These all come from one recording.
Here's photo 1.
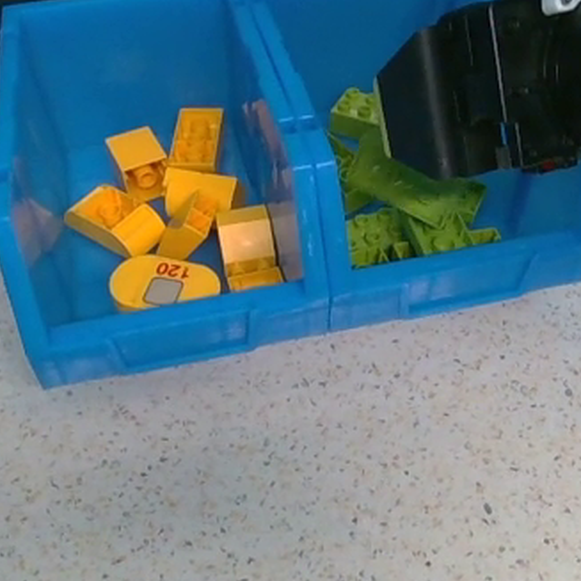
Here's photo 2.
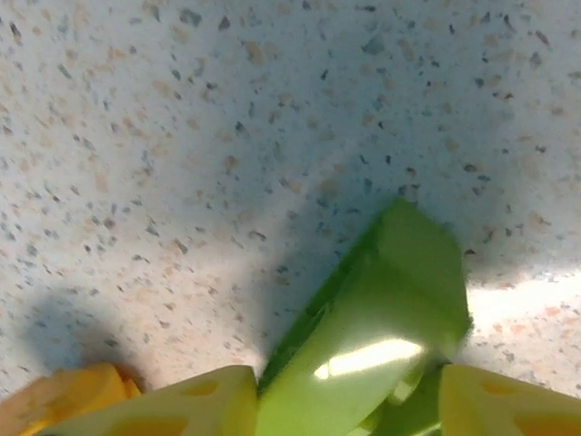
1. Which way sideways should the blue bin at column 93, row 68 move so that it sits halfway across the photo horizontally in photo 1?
right
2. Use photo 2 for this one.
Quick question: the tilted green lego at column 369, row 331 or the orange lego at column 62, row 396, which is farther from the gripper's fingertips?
the orange lego
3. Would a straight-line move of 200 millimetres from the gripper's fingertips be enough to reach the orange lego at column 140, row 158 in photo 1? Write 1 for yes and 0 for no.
0
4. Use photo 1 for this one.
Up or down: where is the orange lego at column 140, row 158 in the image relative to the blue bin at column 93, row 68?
down
